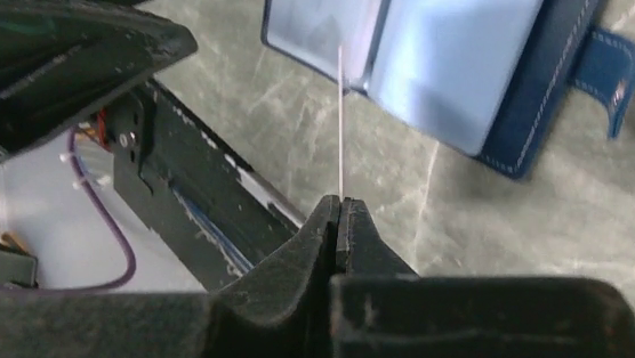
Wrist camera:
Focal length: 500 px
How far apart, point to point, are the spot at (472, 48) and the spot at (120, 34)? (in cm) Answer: Roughly 12.9 cm.
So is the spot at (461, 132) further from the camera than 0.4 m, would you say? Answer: no
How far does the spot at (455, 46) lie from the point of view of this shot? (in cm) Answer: 17.9 cm or so.
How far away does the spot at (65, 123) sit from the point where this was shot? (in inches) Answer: Somewhere near 7.7 in.
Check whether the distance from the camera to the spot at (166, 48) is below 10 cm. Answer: no
